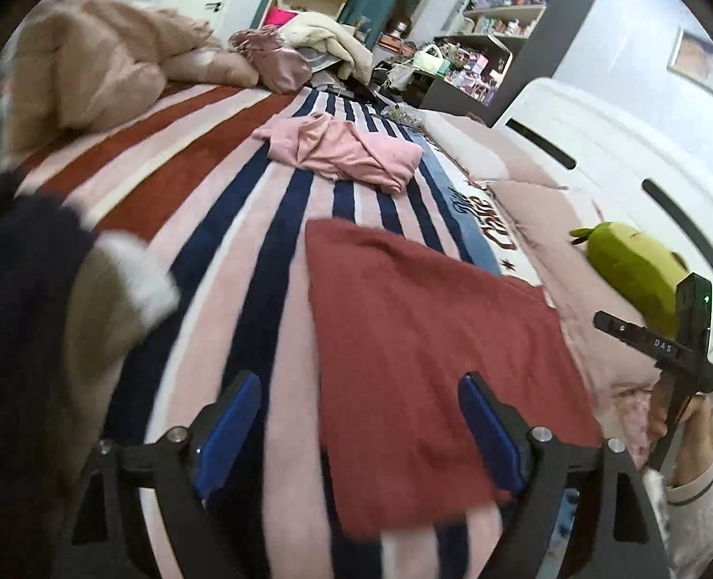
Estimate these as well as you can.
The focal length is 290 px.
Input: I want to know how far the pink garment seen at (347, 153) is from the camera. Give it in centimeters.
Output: 43.9 cm
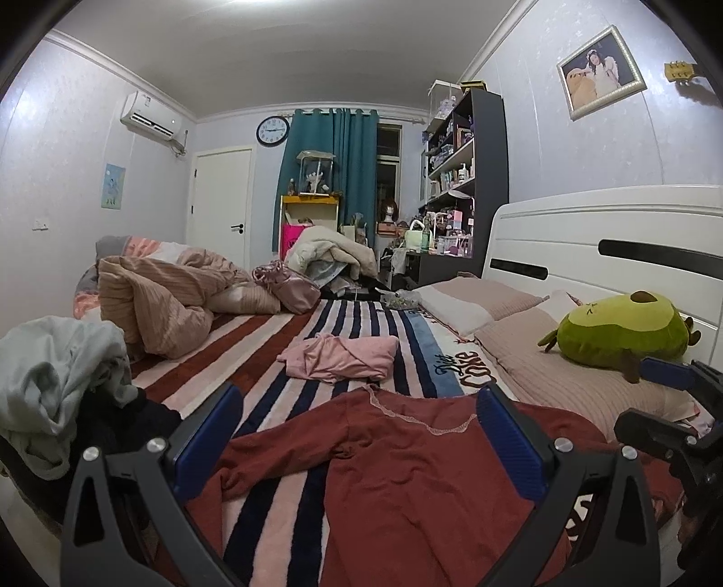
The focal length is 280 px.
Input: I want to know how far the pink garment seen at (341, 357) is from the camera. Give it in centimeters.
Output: 66.1 cm
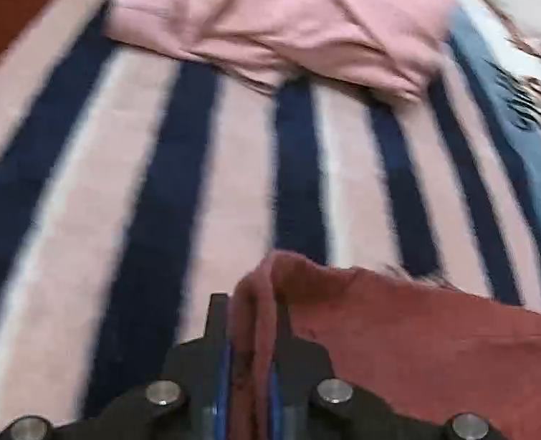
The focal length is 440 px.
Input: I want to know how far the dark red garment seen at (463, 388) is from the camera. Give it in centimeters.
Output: 16.0 cm
